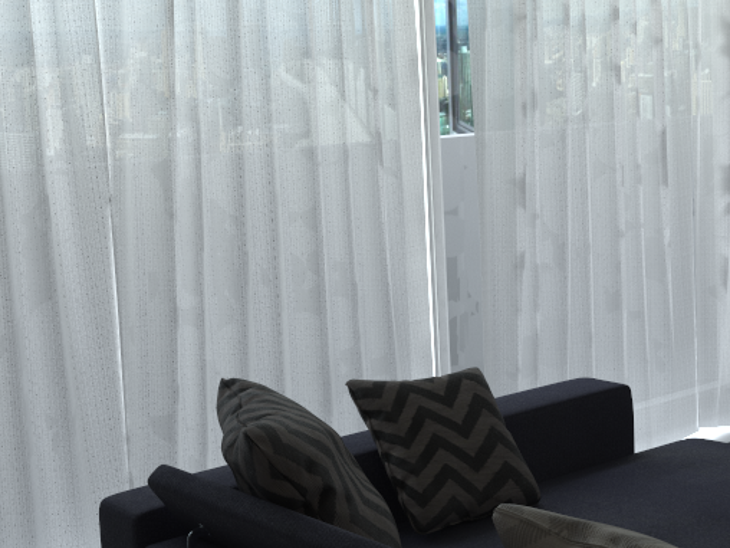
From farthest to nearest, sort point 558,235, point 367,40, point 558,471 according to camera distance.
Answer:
point 558,235 → point 367,40 → point 558,471

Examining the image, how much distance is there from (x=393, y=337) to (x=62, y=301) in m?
1.10

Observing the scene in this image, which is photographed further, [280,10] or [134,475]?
[280,10]

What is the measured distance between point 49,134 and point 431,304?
148 cm

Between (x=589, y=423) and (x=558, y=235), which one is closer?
(x=589, y=423)

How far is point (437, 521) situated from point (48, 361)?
1.07 metres

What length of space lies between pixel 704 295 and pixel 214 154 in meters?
2.24

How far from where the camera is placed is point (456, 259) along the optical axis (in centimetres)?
436

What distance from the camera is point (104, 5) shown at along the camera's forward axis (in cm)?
325

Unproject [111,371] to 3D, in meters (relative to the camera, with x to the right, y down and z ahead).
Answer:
(-0.67, 0.26, 3.34)

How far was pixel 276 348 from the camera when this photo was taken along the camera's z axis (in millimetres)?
3673

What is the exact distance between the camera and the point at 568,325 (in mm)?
4361

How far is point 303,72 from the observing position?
364 centimetres

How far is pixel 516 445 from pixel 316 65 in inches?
49.4

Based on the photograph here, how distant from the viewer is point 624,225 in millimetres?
4500

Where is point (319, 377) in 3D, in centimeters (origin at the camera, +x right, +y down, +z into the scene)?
(-14, 31, 377)

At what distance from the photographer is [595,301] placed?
4544 millimetres

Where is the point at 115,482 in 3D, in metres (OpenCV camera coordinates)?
(-0.67, 0.56, 3.38)

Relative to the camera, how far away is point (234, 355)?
3578mm

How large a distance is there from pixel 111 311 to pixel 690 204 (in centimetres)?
241

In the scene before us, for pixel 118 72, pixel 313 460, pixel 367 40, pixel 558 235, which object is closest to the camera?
pixel 313 460

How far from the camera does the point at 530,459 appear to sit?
3446mm

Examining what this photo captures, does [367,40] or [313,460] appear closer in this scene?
[313,460]
